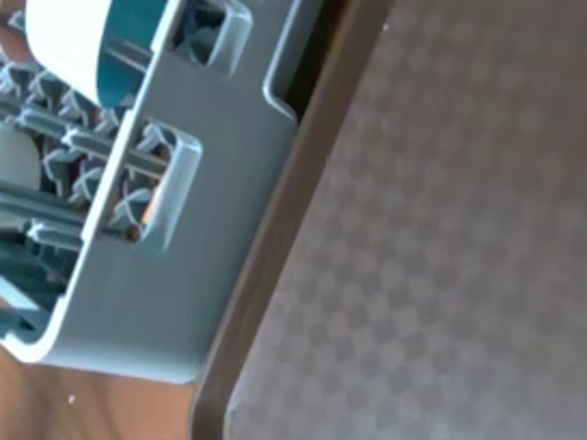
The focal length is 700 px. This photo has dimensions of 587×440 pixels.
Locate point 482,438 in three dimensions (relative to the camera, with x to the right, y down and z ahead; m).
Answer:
(0.081, 0.093, 0.290)

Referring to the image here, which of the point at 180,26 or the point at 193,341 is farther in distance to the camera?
the point at 193,341

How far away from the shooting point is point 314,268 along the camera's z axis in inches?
14.49

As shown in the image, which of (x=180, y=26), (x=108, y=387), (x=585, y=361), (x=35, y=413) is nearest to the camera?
(x=585, y=361)

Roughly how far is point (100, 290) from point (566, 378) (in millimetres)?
217

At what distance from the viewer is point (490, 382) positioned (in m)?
0.294

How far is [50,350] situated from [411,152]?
19.9 cm

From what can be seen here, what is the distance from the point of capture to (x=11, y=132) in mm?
525

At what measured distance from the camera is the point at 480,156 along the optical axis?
0.322 metres

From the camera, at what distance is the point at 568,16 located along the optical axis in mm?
311

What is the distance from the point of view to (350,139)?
371mm

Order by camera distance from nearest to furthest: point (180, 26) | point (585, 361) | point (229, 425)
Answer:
point (585, 361) → point (180, 26) → point (229, 425)

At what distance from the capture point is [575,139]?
0.296 meters

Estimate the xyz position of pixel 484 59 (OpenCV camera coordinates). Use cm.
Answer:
(9.0, -7.5, 33.2)

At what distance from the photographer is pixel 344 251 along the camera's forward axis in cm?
35.9

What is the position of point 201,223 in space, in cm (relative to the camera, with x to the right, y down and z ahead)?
(-4.8, 0.2, 37.4)

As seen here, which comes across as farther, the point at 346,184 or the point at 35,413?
the point at 35,413

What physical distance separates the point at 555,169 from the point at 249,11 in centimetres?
16.8

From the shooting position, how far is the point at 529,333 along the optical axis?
0.288 meters

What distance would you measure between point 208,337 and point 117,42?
166mm

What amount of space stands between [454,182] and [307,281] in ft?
0.307

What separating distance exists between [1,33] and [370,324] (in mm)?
292
